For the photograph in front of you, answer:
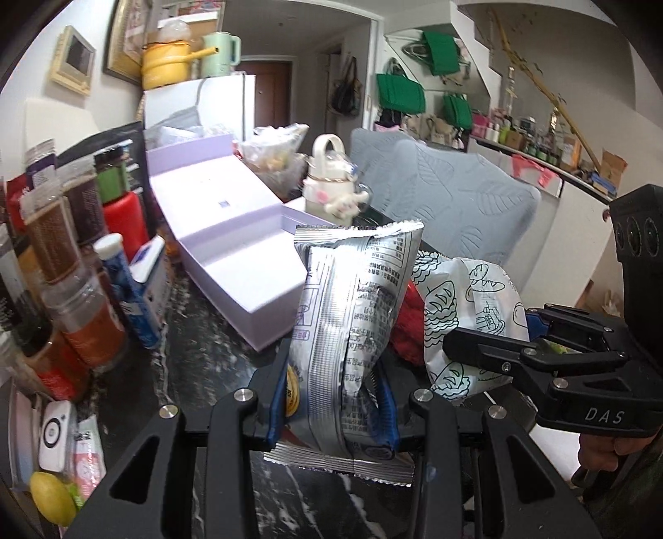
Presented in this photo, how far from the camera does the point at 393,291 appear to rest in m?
0.096

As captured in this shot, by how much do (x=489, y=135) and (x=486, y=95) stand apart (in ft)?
1.728

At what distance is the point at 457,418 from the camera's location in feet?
0.224

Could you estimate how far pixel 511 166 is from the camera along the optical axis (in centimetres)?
116.3

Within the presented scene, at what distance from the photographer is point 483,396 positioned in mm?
231

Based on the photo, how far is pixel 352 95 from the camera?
188.9 centimetres

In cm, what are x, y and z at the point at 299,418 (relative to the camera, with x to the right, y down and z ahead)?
(-1.1, 5.0, 8.3)

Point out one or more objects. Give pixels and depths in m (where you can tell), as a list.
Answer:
- white bread-print bag (460,315): 0.127 m
- dark marble table (199,373): 0.241 m
- silver snack bag (352,324): 0.085 m
- lemon (52,496)

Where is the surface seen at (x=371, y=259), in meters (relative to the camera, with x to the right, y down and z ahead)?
(0.016, -0.008, 0.097)

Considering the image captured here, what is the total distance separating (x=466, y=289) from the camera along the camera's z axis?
5.04 inches

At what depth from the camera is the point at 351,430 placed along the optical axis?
7.7 cm

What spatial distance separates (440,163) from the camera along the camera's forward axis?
0.584 meters

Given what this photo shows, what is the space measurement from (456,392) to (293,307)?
20.8 centimetres

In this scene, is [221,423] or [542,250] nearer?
[221,423]

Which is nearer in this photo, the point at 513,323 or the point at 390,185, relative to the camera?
the point at 513,323

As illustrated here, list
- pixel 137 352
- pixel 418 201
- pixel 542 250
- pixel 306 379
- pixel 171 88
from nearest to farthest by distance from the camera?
pixel 306 379
pixel 137 352
pixel 418 201
pixel 171 88
pixel 542 250

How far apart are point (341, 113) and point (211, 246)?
2270 mm

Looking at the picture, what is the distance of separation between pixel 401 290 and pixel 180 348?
27.8 centimetres
